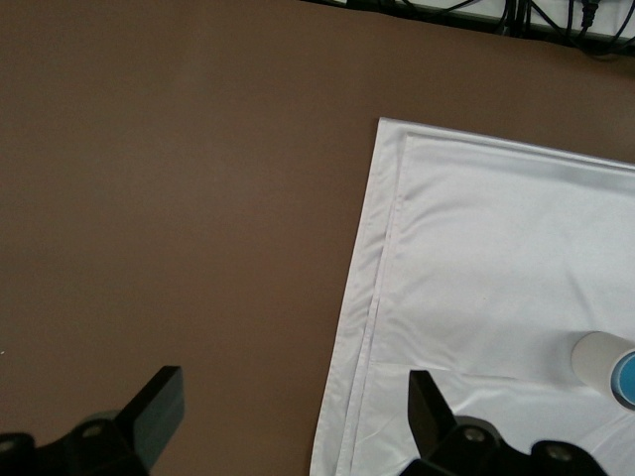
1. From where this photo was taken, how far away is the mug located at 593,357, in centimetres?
55.8 cm
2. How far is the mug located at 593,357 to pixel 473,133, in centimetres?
37.5 cm
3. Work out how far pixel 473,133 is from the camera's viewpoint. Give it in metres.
0.582 m
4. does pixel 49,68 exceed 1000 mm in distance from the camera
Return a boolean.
false
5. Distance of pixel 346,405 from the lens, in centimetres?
60.7 cm
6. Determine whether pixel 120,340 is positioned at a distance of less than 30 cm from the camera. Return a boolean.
false
